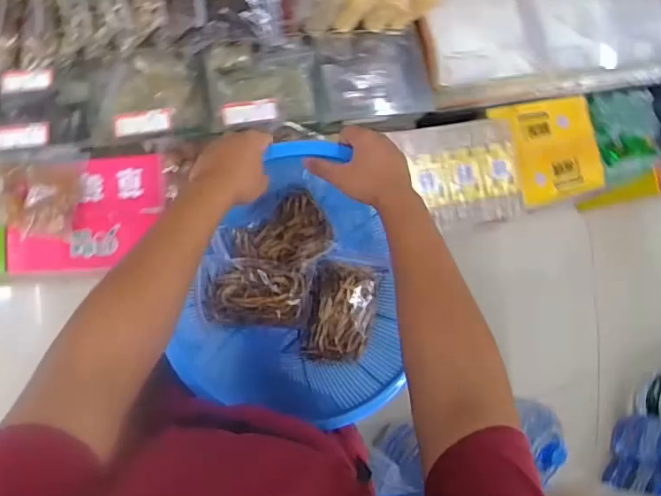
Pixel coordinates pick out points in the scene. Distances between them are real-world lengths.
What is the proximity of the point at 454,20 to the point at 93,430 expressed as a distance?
96.8 cm

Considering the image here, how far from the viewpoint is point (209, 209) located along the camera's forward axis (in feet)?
1.763

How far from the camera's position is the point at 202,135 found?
2.987 feet

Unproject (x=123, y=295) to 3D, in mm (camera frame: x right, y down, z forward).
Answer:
(-176, 43, 445)

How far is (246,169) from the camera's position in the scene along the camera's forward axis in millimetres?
594

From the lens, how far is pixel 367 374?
713 mm

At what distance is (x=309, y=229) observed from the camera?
728 mm

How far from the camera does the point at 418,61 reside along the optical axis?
39.82 inches

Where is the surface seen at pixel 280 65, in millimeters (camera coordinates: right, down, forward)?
(-80, -321, 930)

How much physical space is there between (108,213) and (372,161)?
1.643 feet

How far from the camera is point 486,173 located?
3.521 feet

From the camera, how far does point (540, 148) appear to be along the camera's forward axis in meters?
1.202

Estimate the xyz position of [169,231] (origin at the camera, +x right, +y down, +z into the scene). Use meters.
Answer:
(-0.154, -0.015, 0.504)

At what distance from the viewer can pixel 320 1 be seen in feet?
2.706
